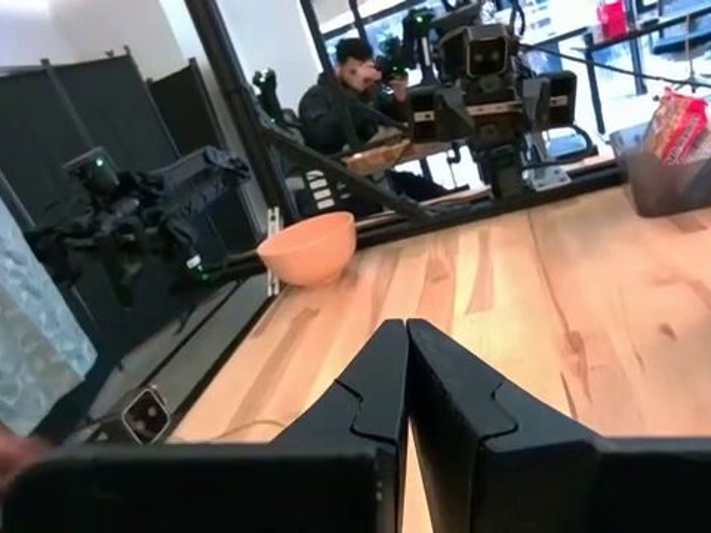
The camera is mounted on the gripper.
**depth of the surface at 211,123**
3.382m

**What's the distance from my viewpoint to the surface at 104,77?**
3.118m

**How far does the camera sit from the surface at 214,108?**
3.353m

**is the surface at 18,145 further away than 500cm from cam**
nope

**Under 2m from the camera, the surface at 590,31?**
nope

